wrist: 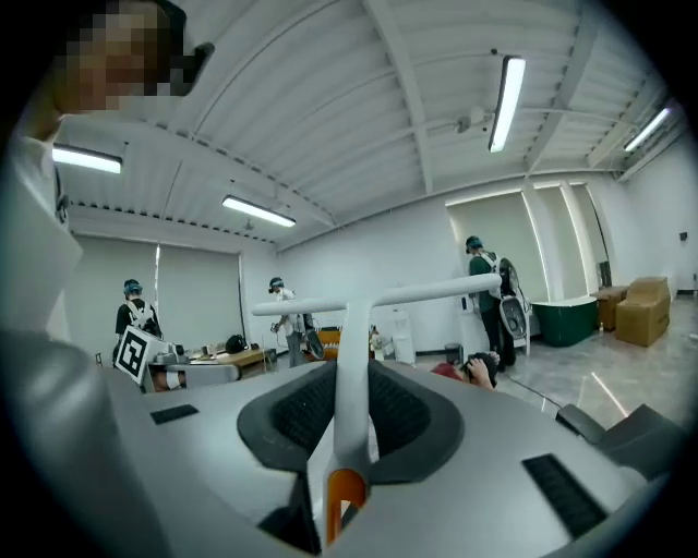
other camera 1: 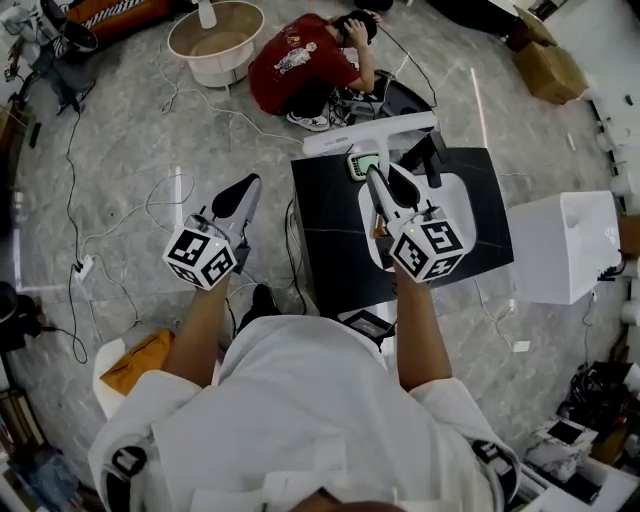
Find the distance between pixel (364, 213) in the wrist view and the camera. 3.04 m.
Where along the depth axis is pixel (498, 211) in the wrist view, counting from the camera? 2.19 m.
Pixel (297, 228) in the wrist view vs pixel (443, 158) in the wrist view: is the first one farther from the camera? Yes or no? Yes.
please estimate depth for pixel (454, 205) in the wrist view 2.53 m.
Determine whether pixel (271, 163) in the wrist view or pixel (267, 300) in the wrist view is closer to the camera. Pixel (271, 163) in the wrist view.
